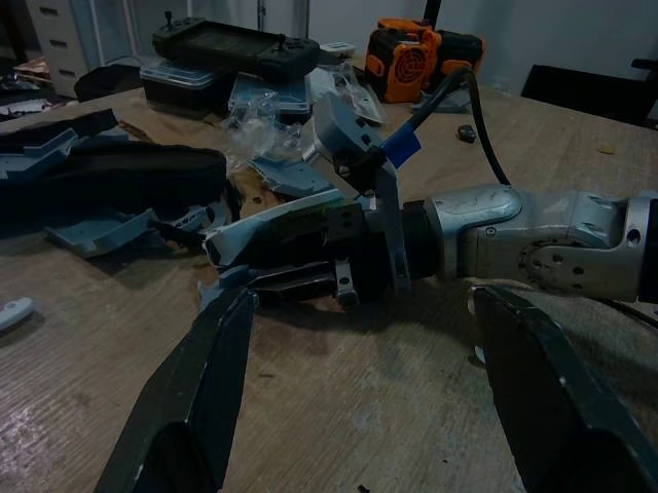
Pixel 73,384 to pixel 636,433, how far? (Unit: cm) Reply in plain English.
The 3D distance between pixel 73,384 and pixel 636,433 comes to 25.0 cm.
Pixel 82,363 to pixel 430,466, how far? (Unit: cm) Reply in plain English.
The 3D distance between pixel 82,363 and pixel 430,466 comes to 19.5 cm.
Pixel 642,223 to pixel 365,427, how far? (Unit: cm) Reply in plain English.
The 3D distance between pixel 642,223 and pixel 365,427 comes to 17.8 cm.
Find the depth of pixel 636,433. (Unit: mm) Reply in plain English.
The range from the camera to pixel 636,433 is 63 mm.
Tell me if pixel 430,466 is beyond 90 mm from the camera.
Yes.
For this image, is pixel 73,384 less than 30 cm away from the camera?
Yes.
